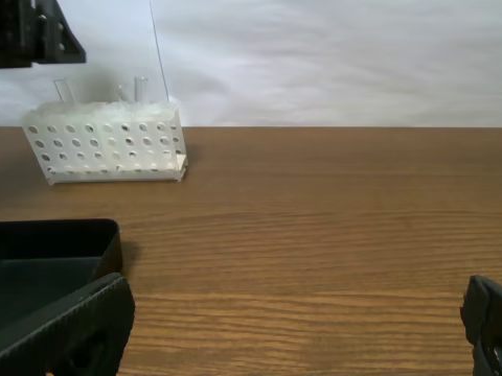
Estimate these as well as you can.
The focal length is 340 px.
Q1. From the fingertips, how far forward (along the gripper axis) is the tray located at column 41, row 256? A rough figure will do.
A1. 188 millimetres

Q2. Measure the sideways offset of the tray from the jaws. A rough figure will do.
A2. 256 millimetres left

Q3. Still short of the rack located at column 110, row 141 after the jaws advance 140 millimetres straight ahead? Reply YES or NO.
A3. YES

Q4. how much left or right till im lined up with the rack
A rough figure will do.
A4. 244 millimetres left

